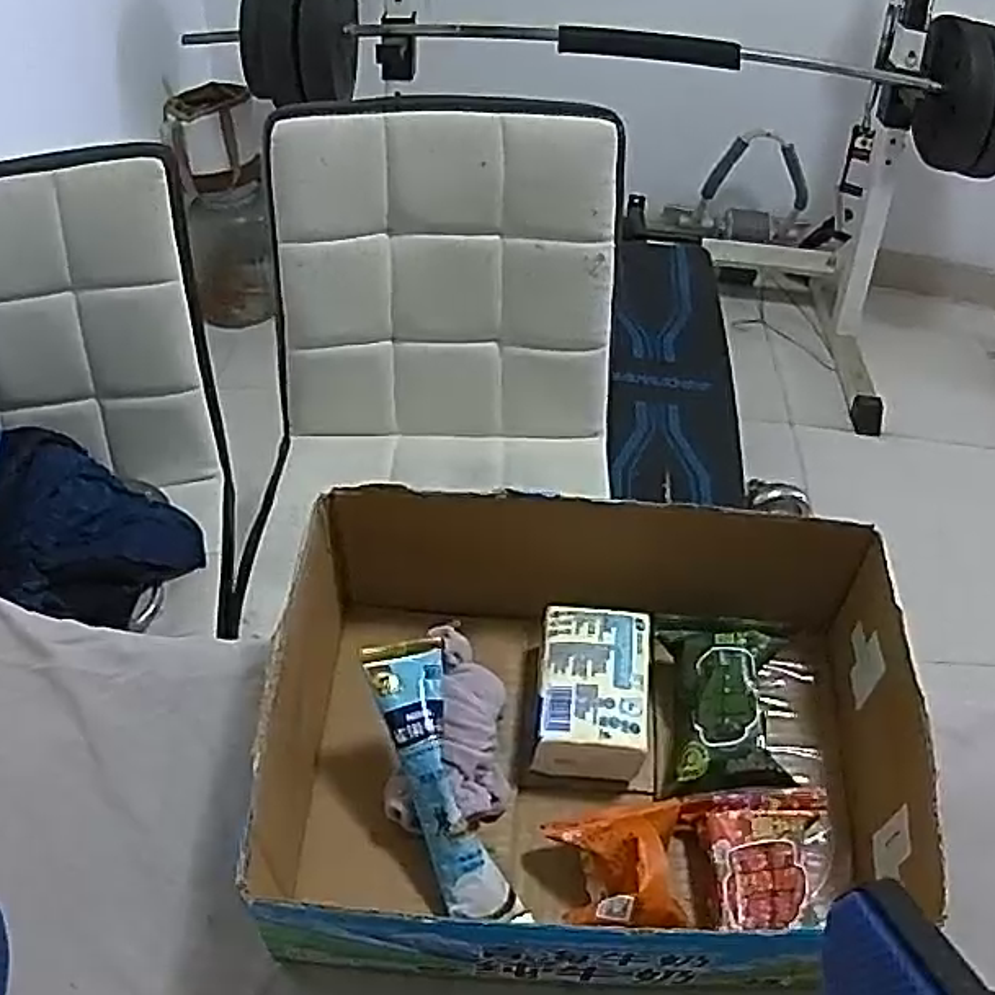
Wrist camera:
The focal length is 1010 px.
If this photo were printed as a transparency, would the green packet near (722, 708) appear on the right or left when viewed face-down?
Left.

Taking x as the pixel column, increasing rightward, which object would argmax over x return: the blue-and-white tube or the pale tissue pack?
The pale tissue pack.

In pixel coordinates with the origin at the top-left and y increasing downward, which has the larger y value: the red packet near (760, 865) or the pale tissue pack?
The red packet.

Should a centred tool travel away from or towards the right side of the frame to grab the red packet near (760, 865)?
Towards.

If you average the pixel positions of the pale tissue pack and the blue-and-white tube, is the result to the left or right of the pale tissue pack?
Left.

